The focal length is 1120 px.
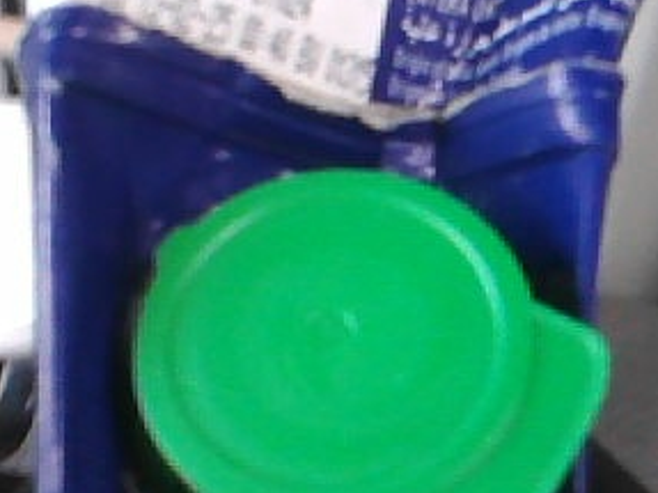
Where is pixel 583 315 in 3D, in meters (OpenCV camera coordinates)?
(0.019, 0.005, 0.083)

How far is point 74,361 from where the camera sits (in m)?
0.08

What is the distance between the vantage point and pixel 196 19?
8.6 centimetres

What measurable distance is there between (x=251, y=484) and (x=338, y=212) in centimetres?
2.0

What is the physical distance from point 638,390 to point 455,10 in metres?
0.50

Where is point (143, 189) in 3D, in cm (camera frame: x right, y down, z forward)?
(-1.4, -0.4, 8.2)

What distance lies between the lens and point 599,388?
8.0cm

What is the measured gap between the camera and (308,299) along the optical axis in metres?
0.08

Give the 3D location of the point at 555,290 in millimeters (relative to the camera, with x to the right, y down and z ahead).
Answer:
(17, 3, 85)

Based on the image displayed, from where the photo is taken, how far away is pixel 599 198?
0.272ft

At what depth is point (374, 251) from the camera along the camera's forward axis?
79mm

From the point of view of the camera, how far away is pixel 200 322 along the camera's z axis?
0.08 metres

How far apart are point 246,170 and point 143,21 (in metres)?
0.01

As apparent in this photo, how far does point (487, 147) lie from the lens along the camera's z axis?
8.9 centimetres

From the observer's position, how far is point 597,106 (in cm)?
8.3
